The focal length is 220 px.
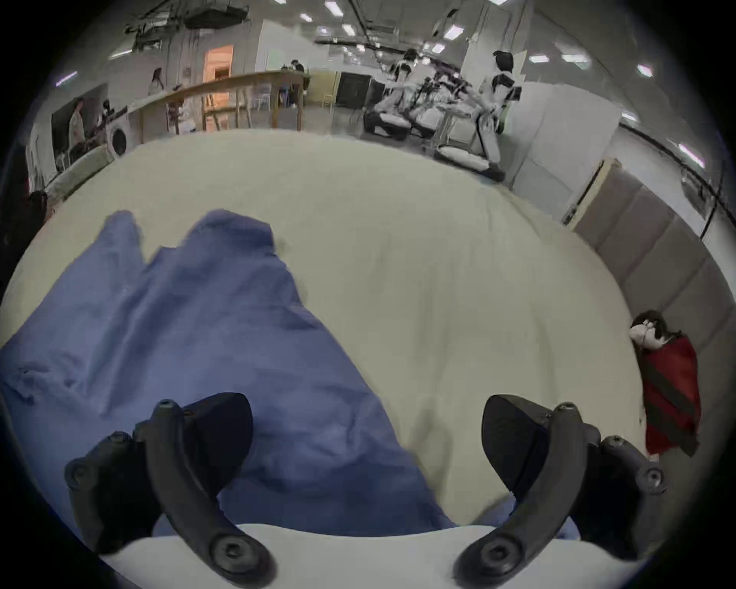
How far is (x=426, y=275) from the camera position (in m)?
0.201

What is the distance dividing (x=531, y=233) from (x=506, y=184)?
2.820m

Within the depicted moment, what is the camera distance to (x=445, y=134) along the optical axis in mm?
2848

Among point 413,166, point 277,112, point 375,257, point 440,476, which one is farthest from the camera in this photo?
point 277,112

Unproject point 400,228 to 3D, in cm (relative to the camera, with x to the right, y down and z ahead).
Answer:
(3.8, -7.8, 24.6)

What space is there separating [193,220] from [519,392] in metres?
0.371

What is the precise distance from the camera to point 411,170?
1.389 ft

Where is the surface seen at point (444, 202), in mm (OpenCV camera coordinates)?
(131, -157, 335)

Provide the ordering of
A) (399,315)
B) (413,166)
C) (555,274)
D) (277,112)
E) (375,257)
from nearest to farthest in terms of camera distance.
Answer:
(399,315)
(375,257)
(555,274)
(413,166)
(277,112)

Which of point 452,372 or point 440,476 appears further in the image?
point 452,372

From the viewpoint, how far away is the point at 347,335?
0.145m

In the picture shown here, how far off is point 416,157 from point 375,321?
57.6 centimetres

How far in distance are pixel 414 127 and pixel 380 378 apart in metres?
4.452

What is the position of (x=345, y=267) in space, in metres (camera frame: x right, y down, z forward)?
(-0.019, -0.023, 0.186)

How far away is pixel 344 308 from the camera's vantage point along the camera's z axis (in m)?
0.159

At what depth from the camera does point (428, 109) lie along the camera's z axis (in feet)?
9.975

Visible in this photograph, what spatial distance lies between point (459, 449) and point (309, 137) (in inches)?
27.81

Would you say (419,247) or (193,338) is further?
(419,247)

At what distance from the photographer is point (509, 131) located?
6.591ft

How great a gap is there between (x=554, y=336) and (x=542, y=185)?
8.762ft

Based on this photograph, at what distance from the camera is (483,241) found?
0.275 meters

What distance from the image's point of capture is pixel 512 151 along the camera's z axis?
209.7 centimetres

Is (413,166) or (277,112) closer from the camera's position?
(413,166)
